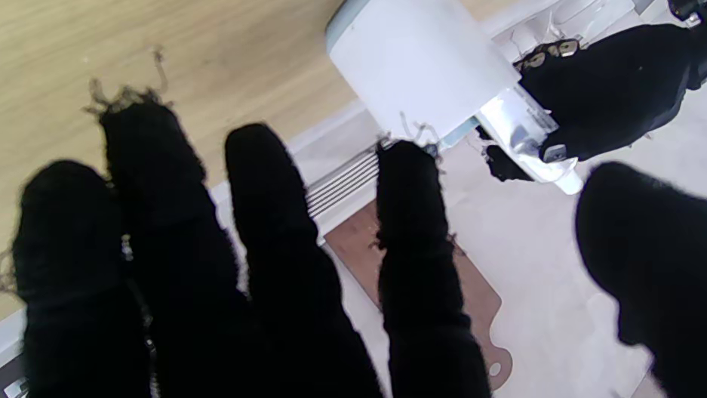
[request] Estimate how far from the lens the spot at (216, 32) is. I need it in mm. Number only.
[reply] 211
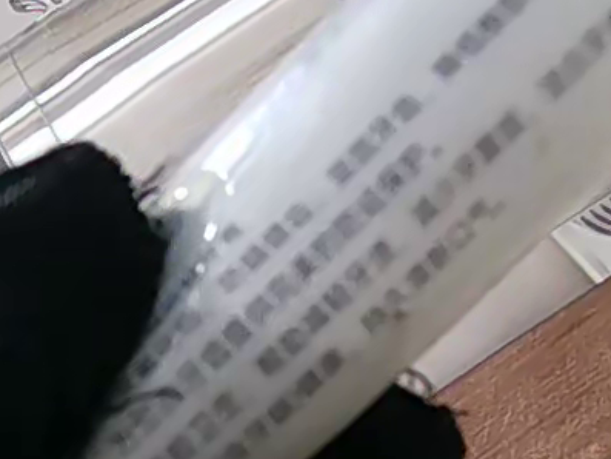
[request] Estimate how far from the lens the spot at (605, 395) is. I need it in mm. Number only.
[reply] 390
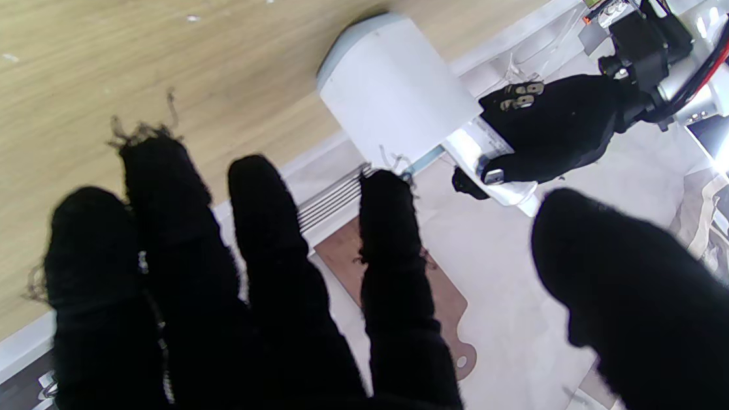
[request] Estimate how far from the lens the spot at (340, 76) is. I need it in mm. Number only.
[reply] 284
